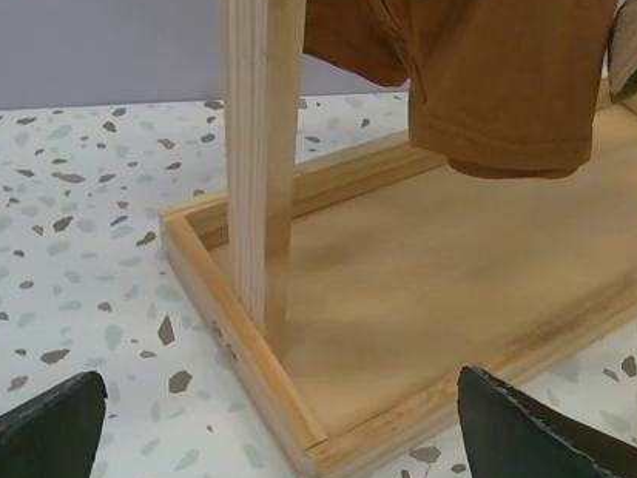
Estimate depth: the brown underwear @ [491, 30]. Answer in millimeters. about 274 millimeters
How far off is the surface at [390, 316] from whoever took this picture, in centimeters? about 46.1 centimeters
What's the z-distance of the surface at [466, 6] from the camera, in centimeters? about 27.8 centimeters
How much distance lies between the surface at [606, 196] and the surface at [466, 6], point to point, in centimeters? about 38.0 centimeters
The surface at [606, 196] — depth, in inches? about 23.1 inches
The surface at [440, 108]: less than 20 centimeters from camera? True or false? false
